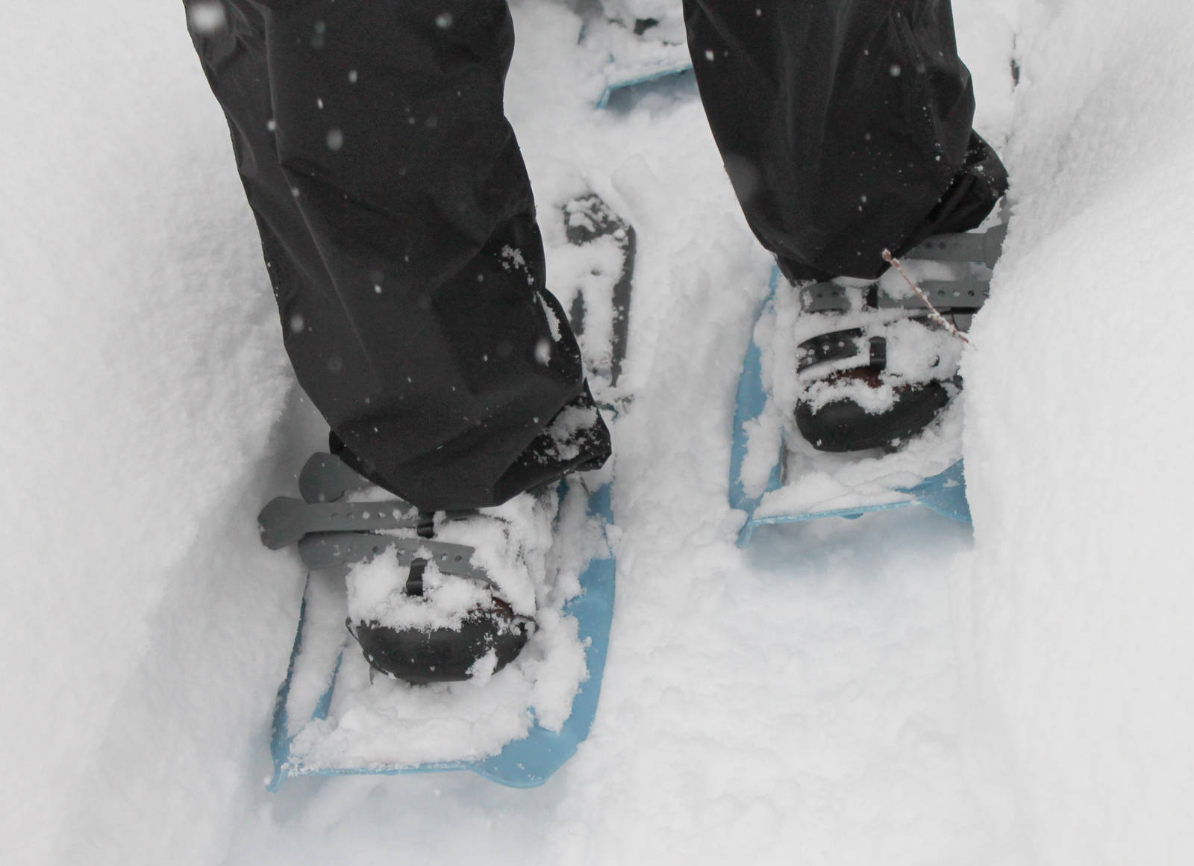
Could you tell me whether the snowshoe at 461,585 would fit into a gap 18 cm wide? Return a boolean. false
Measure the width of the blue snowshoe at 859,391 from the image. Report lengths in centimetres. 19 cm
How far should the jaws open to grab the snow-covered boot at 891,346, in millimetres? 120 mm
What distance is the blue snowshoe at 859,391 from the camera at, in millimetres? 833 mm
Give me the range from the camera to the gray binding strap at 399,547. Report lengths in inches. 32 in
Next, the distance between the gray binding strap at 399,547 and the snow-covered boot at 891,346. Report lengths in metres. 0.35 m
